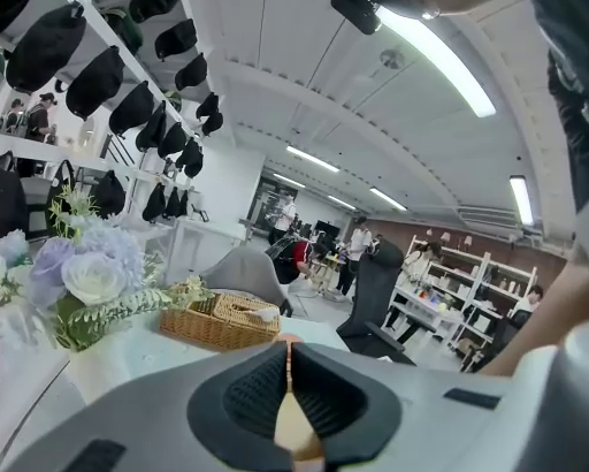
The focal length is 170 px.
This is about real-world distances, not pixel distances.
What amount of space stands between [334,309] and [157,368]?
279.2 centimetres

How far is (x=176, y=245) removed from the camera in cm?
135.6

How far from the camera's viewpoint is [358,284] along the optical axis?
1029mm

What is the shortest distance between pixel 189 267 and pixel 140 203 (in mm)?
1050

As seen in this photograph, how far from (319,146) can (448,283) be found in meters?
4.172

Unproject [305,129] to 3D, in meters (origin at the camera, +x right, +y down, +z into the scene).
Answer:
(0.230, -2.164, 3.287)

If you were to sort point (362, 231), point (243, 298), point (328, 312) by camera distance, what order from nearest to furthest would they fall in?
point (243, 298) → point (328, 312) → point (362, 231)

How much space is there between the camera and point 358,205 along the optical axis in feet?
16.268

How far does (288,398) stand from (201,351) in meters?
0.232

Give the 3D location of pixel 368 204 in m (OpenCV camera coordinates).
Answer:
(2.374, -1.045, 5.370)

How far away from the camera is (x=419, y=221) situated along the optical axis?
4241mm

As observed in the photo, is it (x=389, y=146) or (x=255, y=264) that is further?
(x=389, y=146)

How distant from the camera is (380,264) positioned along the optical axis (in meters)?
1.130

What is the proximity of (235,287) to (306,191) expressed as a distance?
440.7 centimetres

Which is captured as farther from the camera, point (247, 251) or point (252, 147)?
point (252, 147)

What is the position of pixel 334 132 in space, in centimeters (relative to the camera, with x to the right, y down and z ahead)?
(74.9, -195.4, 305.0)

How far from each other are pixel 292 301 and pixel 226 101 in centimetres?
371.0

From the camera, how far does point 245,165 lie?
496.0 centimetres

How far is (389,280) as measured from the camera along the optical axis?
1187 mm

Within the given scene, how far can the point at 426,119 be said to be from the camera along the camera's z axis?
5.711 ft

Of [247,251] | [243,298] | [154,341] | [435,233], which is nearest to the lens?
[154,341]

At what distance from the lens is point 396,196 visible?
15.114 feet
